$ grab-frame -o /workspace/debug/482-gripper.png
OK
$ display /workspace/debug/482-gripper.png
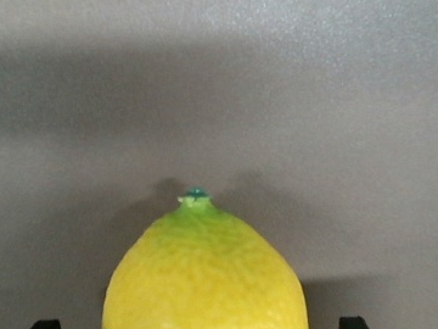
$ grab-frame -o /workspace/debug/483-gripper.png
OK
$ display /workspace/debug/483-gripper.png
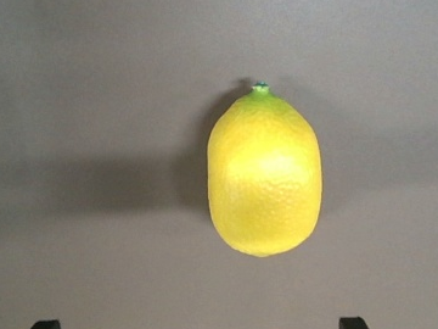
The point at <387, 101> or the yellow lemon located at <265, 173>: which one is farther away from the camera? point at <387, 101>
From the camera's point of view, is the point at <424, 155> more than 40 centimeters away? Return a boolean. false
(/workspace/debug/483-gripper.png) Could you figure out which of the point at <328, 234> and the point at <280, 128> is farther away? point at <328, 234>
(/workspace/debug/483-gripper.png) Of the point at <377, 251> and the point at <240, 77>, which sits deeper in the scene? point at <377, 251>
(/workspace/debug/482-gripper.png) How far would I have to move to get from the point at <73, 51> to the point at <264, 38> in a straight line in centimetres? 5.8
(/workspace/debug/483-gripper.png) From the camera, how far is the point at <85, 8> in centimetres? 23.8
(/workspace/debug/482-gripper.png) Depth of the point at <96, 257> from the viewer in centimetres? 16.0
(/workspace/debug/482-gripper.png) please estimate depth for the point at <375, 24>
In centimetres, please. 14.3
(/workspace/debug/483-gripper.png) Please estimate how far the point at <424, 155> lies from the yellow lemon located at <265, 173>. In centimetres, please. 12.0
